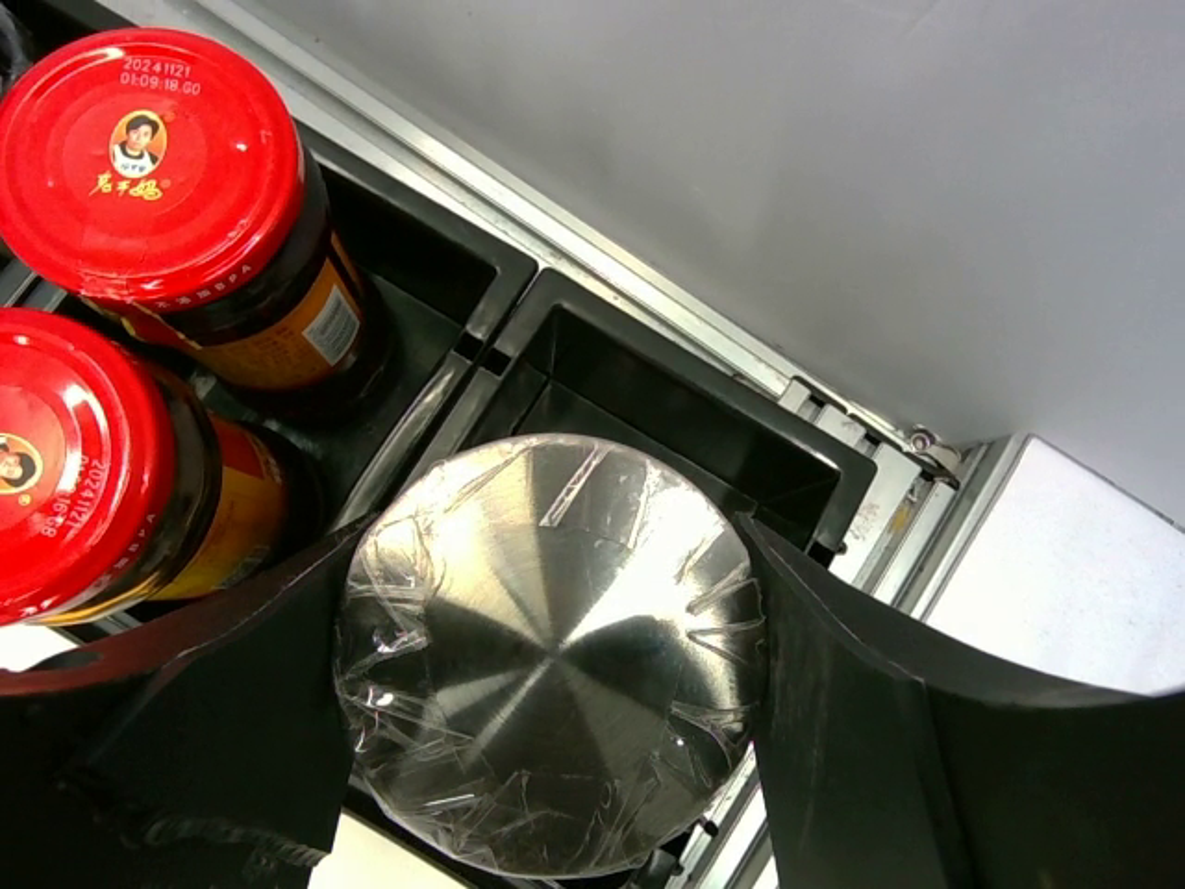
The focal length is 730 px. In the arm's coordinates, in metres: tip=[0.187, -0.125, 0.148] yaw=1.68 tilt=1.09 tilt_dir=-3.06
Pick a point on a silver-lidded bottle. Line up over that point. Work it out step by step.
Silver-lidded bottle: pixel (556, 649)
Going straight down, the gripper lands at: (562, 536)
Gap right in the picture: about -0.001 m
Gap up in the picture: about -0.021 m
Picture right, in the arm's axes = (cos(yaw), sin(yaw)) = (cos(1.68), sin(1.68)) = (-0.109, 0.994)
Picture up, in the arm's axes = (-sin(yaw), cos(yaw)) = (-0.994, -0.109)
Move = gap right * picture right + gap up * picture up = -0.001 * (-0.109, 0.994) + (-0.021) * (-0.994, -0.109) = (0.021, 0.001) m
Goal = tip + move = (0.187, -0.125) + (0.021, 0.001) = (0.208, -0.124) m
Distance to move = sqrt(0.021^2 + 0.001^2) = 0.021 m
Lined up before moving (within 0.02 m)? 0.021 >= 0.02, so no
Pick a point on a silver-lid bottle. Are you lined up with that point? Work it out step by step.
Silver-lid bottle: pixel (556, 741)
Going straight down, the gripper lands at: (562, 536)
Gap right in the picture: about -0.001 m
Gap up in the picture: about -0.035 m
Picture right, in the arm's axes = (cos(yaw), sin(yaw)) = (cos(1.68), sin(1.68)) = (-0.109, 0.994)
Picture up, in the arm's axes = (-sin(yaw), cos(yaw)) = (-0.994, -0.109)
Move = gap right * picture right + gap up * picture up = -0.001 * (-0.109, 0.994) + (-0.035) * (-0.994, -0.109) = (0.035, 0.003) m
Goal = tip + move = (0.187, -0.125) + (0.035, 0.003) = (0.222, -0.122) m
Distance to move = sqrt(0.035^2 + 0.003^2) = 0.035 m
Lined up (within 0.02 m)? 0.035 >= 0.02, so no
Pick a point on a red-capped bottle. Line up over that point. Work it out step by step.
Red-capped bottle: pixel (149, 167)
Going straight down, the gripper lands at: (562, 536)
Gap right in the picture: about -0.092 m
Gap up in the picture: about 0.078 m
Picture right, in the arm's axes = (cos(yaw), sin(yaw)) = (cos(1.68), sin(1.68)) = (-0.109, 0.994)
Picture up, in the arm's axes = (-sin(yaw), cos(yaw)) = (-0.994, -0.109)
Move = gap right * picture right + gap up * picture up = -0.092 * (-0.109, 0.994) + 0.078 * (-0.994, -0.109) = (-0.068, -0.100) m
Goal = tip + move = (0.187, -0.125) + (-0.068, -0.100) = (0.119, -0.225) m
Distance to move = sqrt((-0.068)^2 + (-0.100)^2) = 0.121 m
Lined up before moving (within 0.02 m)? 0.121 >= 0.02, so no
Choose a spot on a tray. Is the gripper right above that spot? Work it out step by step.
Tray: pixel (648, 399)
Going straight down, the gripper lands at: (562, 536)
Gap right in the picture: about 0.029 m
Gap up in the picture: about 0.055 m
Picture right, in the arm's axes = (cos(yaw), sin(yaw)) = (cos(1.68), sin(1.68)) = (-0.109, 0.994)
Picture up, in the arm's axes = (-sin(yaw), cos(yaw)) = (-0.994, -0.109)
Move = gap right * picture right + gap up * picture up = 0.029 * (-0.109, 0.994) + 0.055 * (-0.994, -0.109) = (-0.058, 0.023) m
Goal = tip + move = (0.187, -0.125) + (-0.058, 0.023) = (0.129, -0.102) m
Distance to move = sqrt((-0.058)^2 + 0.023^2) = 0.062 m
Lined up (within 0.02 m)? 0.062 >= 0.02, so no
